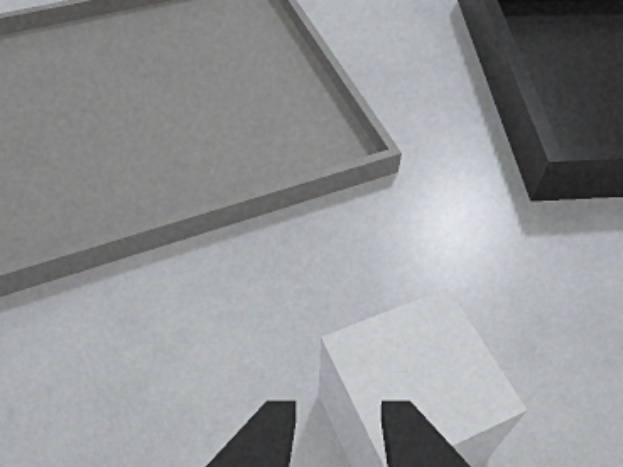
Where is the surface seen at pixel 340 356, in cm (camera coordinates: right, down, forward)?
(0.8, 3.5, 17.5)

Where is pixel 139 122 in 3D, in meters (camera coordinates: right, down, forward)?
(-0.079, -0.051, 0.290)

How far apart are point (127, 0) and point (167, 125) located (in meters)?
0.095

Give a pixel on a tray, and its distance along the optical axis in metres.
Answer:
[120,130], 0.286 metres

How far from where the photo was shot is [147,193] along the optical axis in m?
0.264

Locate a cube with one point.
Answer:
(421, 371)

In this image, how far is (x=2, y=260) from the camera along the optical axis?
0.243 m

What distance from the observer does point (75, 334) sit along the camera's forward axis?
0.746ft

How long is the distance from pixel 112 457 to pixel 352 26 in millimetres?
250

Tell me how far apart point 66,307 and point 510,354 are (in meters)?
0.166

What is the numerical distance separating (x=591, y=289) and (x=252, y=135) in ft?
0.528

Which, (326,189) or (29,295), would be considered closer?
(29,295)

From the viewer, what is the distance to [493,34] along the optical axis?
30.3cm

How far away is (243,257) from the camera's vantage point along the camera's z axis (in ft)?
0.816

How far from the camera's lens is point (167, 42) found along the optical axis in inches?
12.81

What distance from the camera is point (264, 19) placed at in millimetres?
339

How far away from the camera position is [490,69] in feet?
1.017
